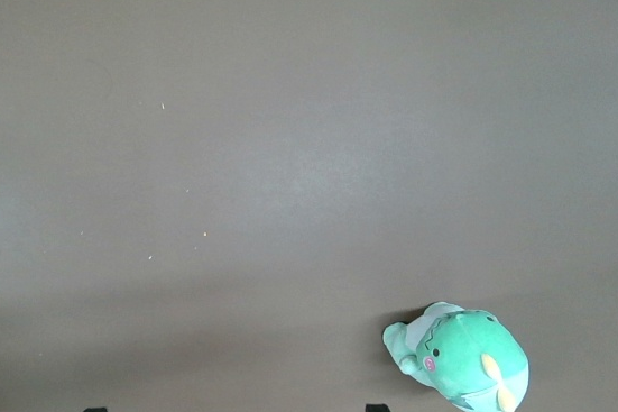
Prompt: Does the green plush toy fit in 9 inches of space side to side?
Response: Yes.

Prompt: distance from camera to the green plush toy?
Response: About 17.0 inches.

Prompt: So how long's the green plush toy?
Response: About 5.9 inches.

